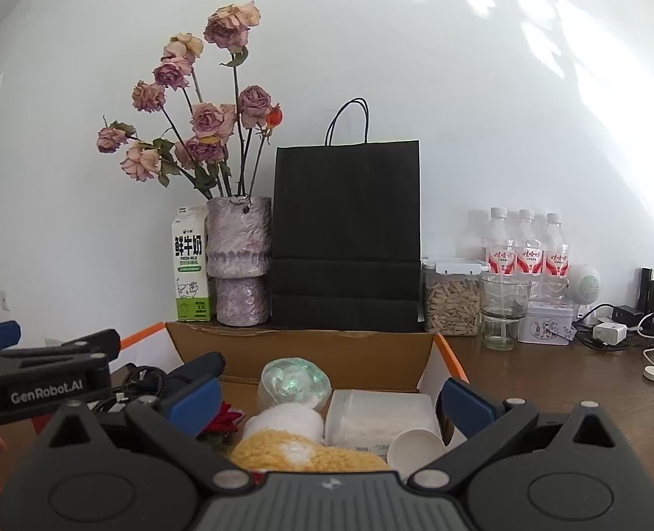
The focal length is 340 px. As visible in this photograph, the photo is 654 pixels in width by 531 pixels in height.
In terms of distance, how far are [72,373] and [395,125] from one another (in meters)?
0.656

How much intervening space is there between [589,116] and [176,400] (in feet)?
2.805

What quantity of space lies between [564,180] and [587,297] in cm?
24.2

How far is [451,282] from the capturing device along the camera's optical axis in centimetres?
53.6

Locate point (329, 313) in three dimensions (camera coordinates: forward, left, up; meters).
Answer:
(0.578, -0.005, -0.081)

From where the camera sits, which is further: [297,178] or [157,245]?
[157,245]

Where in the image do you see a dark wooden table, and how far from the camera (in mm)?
[562, 380], 348 mm

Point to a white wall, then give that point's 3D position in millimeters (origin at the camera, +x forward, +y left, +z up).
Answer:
(493,105), at (583, -334, 335)

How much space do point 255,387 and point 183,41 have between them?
0.577 meters

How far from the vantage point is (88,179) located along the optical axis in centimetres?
80.2

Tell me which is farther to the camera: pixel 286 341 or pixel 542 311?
pixel 542 311

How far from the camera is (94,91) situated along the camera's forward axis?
76.9cm

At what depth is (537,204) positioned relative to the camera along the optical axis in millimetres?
586

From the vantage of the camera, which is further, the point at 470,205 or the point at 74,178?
the point at 74,178

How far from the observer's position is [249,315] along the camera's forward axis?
0.630 meters

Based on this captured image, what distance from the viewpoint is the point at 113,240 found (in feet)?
2.624

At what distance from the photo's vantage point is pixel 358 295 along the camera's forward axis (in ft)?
1.860

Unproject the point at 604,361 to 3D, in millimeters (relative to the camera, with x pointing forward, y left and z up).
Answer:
(385, -433, -137)

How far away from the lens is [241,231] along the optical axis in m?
0.596
